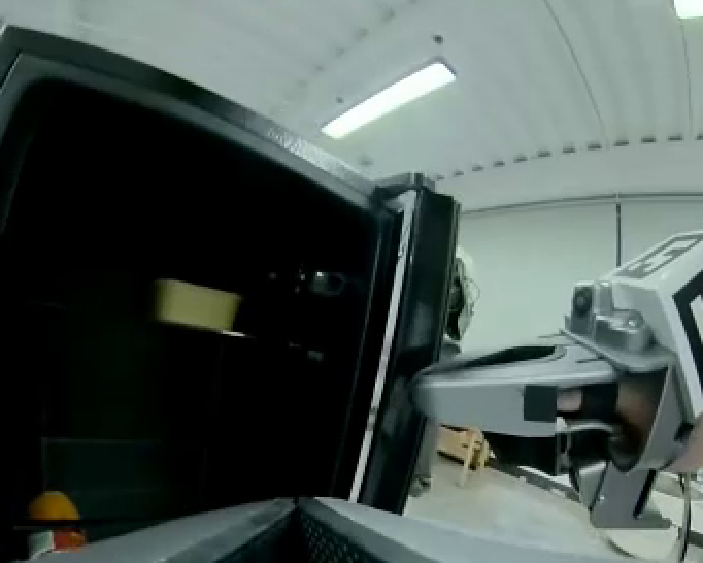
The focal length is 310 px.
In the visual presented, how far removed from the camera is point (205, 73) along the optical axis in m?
2.41

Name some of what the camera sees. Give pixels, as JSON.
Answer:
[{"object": "soda bottle", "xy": [54, 508]}]

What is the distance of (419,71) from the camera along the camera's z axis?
1884 millimetres

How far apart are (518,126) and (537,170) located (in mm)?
587

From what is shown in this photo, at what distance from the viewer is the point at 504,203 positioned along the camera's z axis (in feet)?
10.73

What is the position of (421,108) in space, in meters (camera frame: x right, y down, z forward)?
(0.647, -1.565, 2.723)

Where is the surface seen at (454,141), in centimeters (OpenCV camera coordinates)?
(104.8, -142.9, 309.5)

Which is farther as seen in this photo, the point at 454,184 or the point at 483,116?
the point at 454,184

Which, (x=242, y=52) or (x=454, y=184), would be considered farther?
(x=454, y=184)

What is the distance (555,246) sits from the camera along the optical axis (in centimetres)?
297.3

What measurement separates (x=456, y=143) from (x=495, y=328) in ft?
6.42

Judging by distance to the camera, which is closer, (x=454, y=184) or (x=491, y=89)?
(x=491, y=89)

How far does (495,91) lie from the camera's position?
2.35 m

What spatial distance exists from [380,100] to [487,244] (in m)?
2.03

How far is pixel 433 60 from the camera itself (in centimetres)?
181.7

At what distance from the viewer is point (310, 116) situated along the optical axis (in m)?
3.01

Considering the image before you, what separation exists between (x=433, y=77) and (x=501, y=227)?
1.98 meters

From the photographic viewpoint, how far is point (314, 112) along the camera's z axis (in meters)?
2.95
